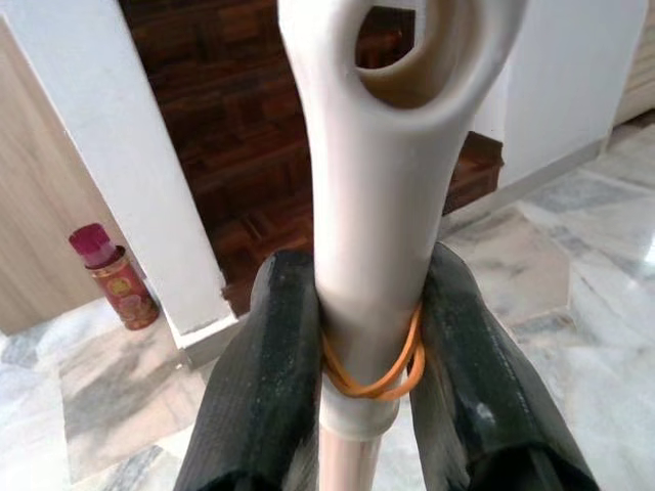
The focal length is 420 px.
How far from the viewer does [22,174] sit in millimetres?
1004

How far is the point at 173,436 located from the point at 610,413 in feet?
2.958

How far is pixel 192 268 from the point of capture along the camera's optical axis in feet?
2.968

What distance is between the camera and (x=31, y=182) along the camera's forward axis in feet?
3.361

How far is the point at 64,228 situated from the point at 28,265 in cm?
14.6

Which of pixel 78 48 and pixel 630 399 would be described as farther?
pixel 630 399

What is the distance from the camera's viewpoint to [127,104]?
2.269ft

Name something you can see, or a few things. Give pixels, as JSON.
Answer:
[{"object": "orange rubber band", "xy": [364, 390]}, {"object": "cream broom handle", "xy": [384, 153]}]

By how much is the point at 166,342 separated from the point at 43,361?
338 millimetres

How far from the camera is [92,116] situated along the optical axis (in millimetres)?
674

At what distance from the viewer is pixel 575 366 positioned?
897 millimetres

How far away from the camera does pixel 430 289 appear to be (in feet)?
0.254

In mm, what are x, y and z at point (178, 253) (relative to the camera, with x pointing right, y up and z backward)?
(-317, -13, -872)

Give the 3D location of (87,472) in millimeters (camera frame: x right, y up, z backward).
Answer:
(-506, -469, -868)

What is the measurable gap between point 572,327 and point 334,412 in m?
1.055

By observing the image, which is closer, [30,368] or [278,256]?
[278,256]

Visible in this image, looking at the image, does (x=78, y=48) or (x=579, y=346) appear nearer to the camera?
(x=78, y=48)

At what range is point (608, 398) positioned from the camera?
0.841m
